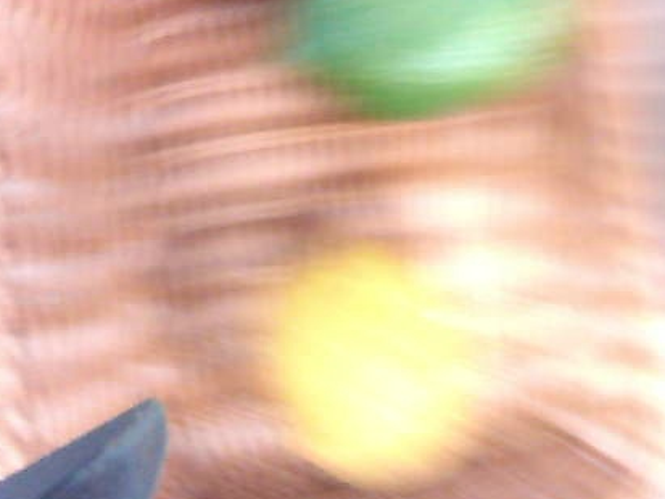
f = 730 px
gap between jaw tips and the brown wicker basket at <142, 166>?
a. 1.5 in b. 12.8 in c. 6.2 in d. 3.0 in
c. 6.2 in
